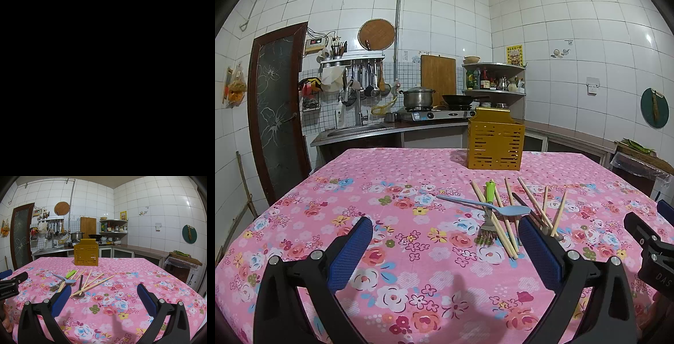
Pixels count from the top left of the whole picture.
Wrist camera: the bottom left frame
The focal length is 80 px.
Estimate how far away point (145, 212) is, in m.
1.377
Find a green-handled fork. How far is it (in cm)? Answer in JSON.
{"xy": [62, 281], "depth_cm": 28.3}
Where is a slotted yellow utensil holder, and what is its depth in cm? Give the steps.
Pixel: (86, 254)
Edge pixels: (73, 252), (98, 252)
Apparent span = 98 - 73 = 25 px
True span: about 15.6 cm
Depth = focal length * true span / apparent span = 80 * 15.6 / 25 = 49.9 cm
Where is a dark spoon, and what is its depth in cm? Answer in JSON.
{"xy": [80, 286], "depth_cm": 27.5}
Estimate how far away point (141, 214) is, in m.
1.484
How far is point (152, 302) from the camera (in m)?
0.062
